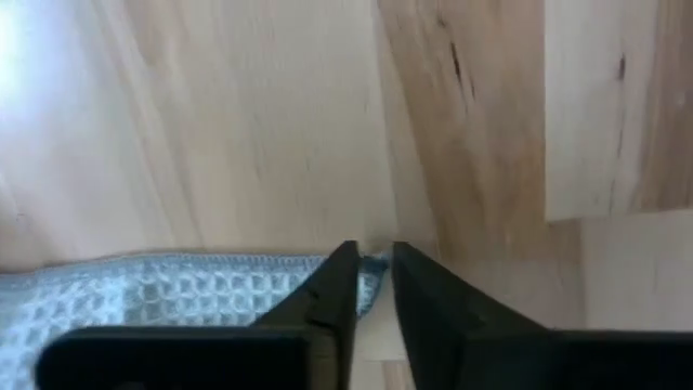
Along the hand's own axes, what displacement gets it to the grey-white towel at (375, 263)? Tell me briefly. Approximately 0.2 cm to the left, 0.4 cm down and 0.4 cm forward.
